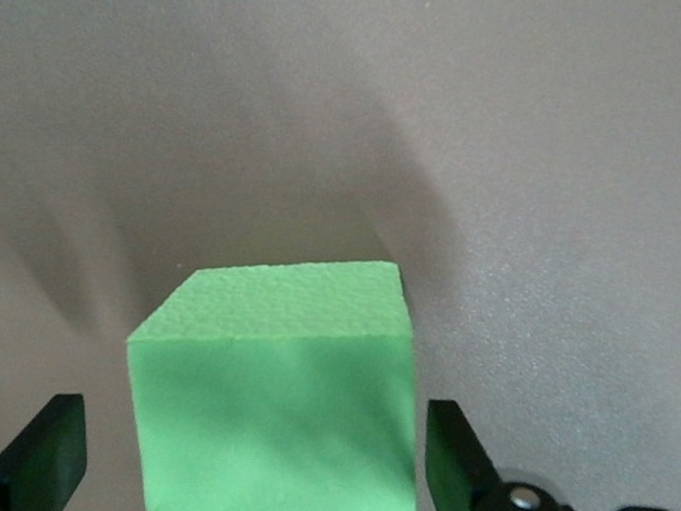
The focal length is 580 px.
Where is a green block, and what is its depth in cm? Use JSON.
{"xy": [274, 375], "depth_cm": 11.8}
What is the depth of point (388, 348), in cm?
11.5
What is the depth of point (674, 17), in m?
0.152
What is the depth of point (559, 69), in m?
0.157
